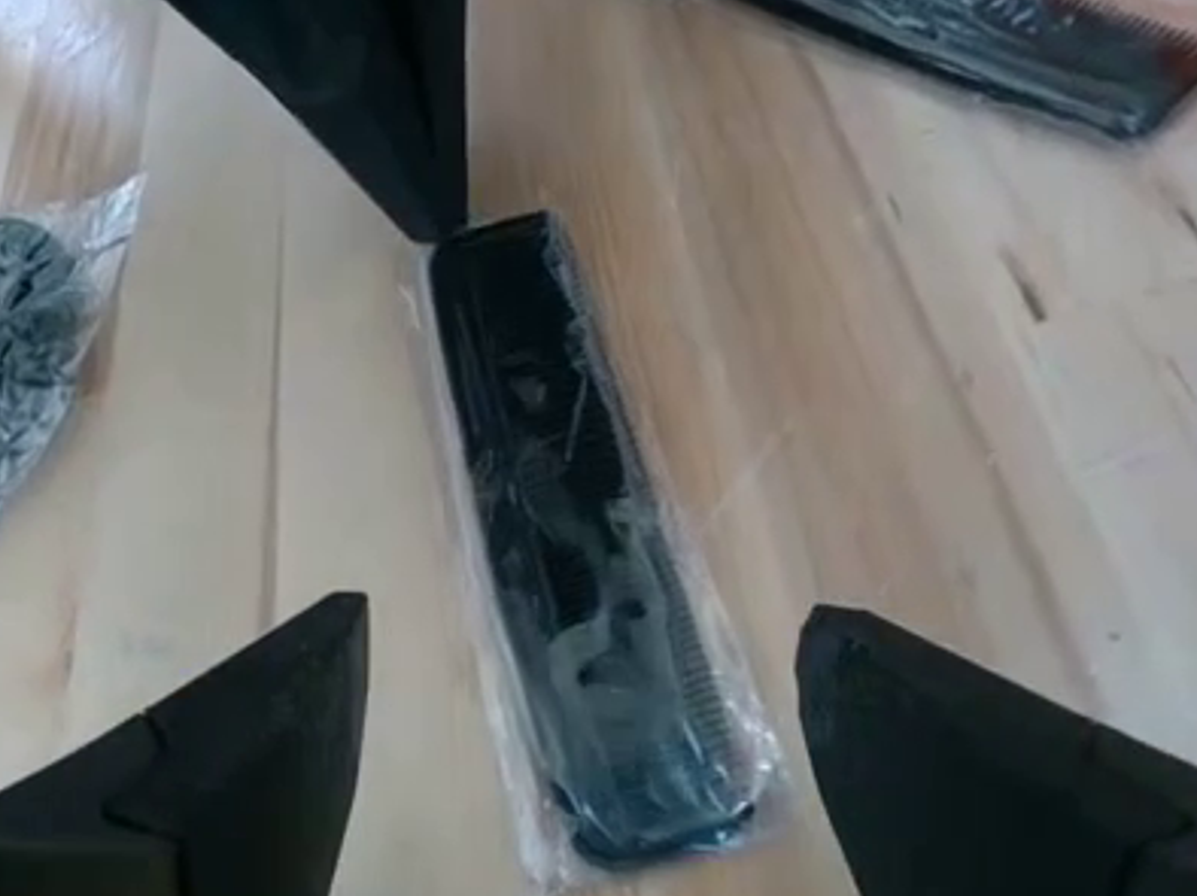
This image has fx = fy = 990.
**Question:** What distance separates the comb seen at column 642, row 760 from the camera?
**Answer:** Roughly 144 mm.

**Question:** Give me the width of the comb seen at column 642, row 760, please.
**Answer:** Roughly 29 mm.

